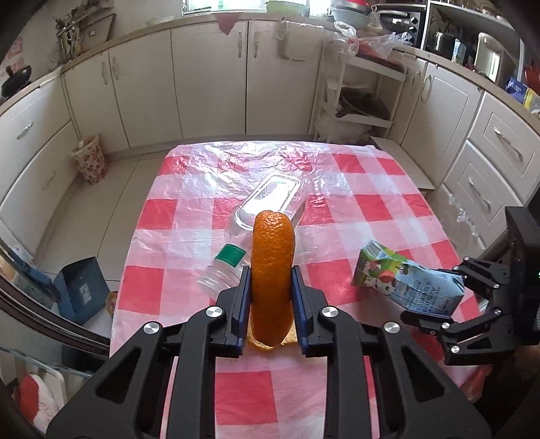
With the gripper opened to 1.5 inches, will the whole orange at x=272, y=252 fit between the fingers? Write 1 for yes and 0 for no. 1
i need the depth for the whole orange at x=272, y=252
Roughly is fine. Somewhere near 4 inches.
